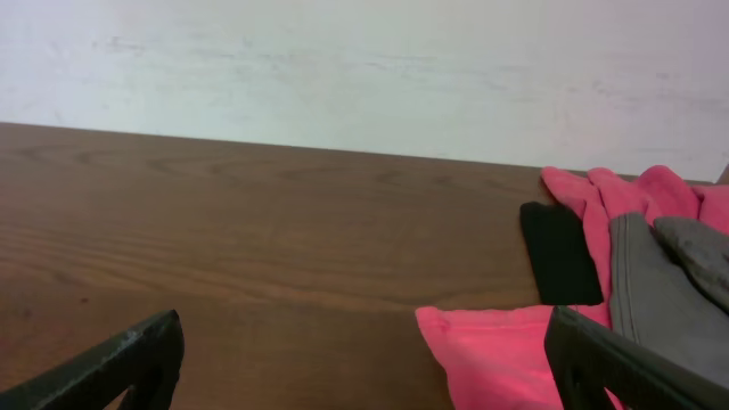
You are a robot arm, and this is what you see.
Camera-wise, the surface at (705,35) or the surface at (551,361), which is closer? The surface at (551,361)
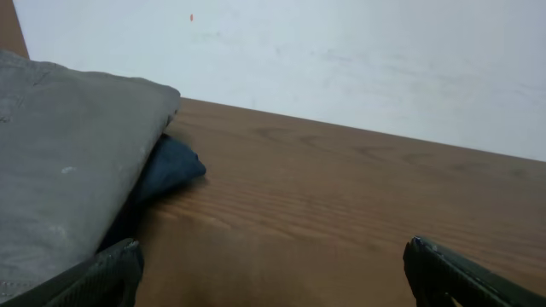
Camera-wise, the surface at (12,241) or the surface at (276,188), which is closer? The surface at (12,241)
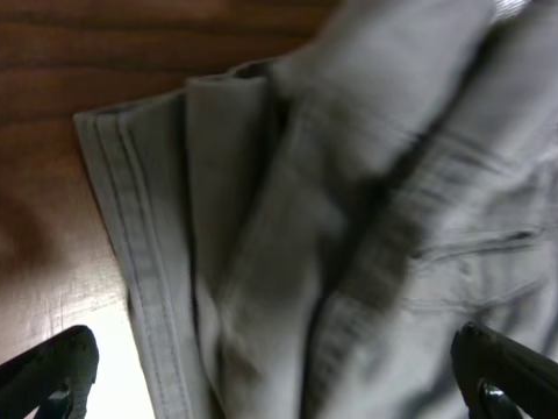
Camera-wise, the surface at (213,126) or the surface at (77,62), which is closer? The surface at (77,62)
